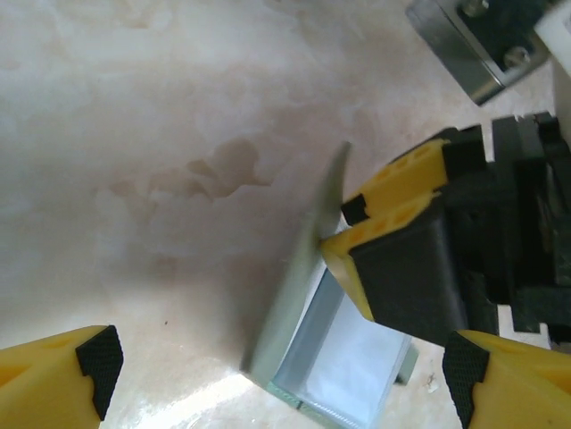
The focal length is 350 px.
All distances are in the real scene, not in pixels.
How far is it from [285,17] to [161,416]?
21.9 cm

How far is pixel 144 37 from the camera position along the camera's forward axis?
160 millimetres

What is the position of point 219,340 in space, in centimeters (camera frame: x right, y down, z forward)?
(-2.9, 5.9, 16.8)

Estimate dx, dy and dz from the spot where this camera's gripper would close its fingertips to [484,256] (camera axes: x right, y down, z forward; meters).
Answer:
(0.068, -0.021, 0.022)

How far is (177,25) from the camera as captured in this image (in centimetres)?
16.9

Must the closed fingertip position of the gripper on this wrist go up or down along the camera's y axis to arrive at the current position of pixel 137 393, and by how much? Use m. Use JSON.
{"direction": "down", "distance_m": 0.040}

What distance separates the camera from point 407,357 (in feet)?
0.786

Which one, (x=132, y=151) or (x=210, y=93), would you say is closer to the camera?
(x=132, y=151)

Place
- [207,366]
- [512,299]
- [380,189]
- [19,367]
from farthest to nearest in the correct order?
[380,189], [207,366], [512,299], [19,367]

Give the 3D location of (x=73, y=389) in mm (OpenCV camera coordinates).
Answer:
(-44, 37, 74)

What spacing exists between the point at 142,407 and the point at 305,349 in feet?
0.271

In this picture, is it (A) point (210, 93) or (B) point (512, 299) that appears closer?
(B) point (512, 299)

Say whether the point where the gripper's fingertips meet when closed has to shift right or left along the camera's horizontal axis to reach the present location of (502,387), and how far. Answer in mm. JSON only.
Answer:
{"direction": "right", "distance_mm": 45}

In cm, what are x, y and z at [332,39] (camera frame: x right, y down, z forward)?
(3.4, -11.6, 22.8)

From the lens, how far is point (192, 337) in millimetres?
161

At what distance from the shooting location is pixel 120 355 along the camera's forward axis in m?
0.095

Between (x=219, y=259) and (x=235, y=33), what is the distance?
0.120 meters

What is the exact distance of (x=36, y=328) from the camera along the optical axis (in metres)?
0.129

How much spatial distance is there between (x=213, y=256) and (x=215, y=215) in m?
0.020

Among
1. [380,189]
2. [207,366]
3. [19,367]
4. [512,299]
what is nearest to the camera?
[19,367]

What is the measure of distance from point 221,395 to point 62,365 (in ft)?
0.364

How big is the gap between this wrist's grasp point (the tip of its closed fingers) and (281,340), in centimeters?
8.9

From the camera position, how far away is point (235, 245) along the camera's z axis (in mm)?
177

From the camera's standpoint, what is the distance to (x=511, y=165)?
116mm

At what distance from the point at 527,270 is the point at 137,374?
152 millimetres

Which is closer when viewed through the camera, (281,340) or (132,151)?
(132,151)

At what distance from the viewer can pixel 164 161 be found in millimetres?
161
